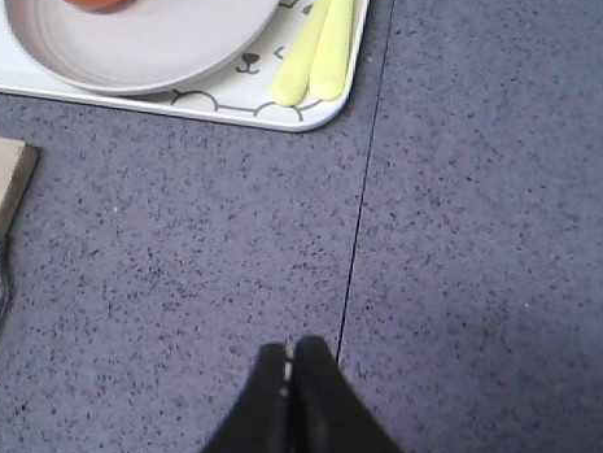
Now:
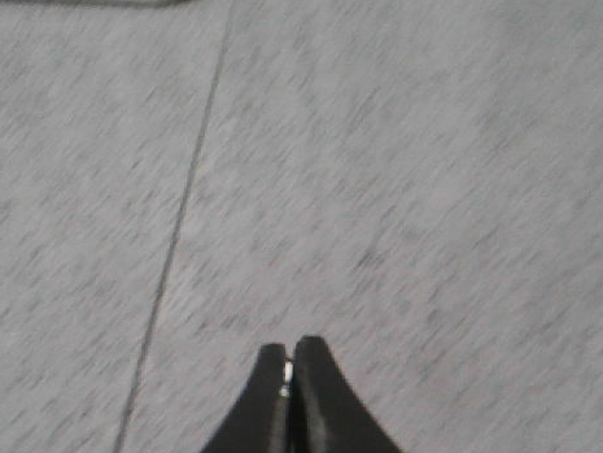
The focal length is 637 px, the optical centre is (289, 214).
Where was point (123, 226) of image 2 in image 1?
hidden
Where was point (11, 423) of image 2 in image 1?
out of view
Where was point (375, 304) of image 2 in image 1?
out of view
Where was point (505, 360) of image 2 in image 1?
out of view
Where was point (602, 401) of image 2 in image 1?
out of view
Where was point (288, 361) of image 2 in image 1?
on the gripper
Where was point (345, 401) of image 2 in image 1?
on the gripper
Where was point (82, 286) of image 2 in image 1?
out of view
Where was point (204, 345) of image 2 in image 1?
out of view
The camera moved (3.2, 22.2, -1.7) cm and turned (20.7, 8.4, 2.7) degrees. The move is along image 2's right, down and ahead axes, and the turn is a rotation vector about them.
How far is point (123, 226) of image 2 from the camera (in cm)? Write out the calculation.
Match in image 1: hidden, so can't triangulate
Depth ~ 28.4 cm
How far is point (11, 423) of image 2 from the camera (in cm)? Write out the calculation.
Match in image 1: out of view, so can't triangulate
Depth ~ 22.2 cm
